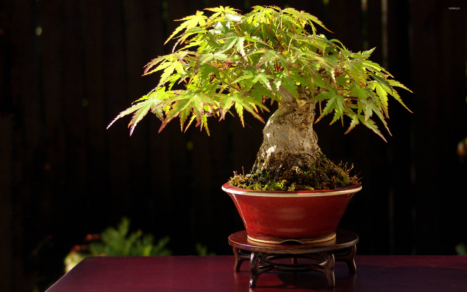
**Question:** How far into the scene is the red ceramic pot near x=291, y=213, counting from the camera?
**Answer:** 0.535m

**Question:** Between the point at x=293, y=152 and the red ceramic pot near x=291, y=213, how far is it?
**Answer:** 0.072m

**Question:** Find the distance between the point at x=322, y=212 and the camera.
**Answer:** 0.541m

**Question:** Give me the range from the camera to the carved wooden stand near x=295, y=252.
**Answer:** 0.524m

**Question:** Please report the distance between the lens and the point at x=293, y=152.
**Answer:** 0.574m

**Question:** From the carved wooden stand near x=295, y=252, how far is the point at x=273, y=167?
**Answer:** 0.094m

